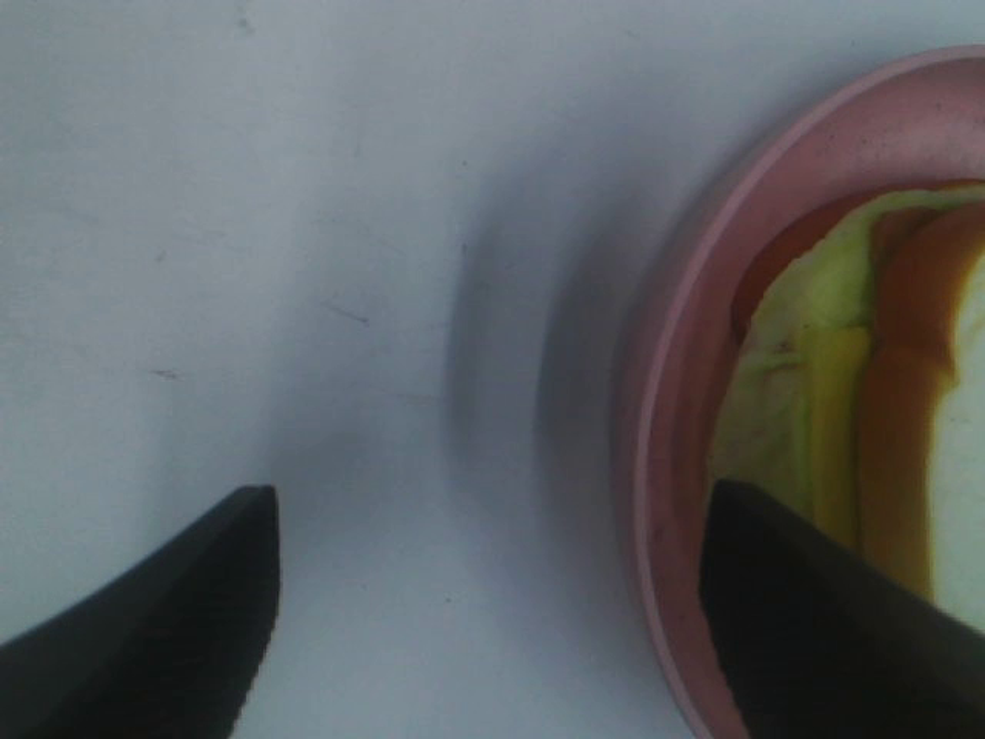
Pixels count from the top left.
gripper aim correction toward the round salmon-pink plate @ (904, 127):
right: 11 cm, up: 5 cm
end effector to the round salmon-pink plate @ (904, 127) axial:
10 cm
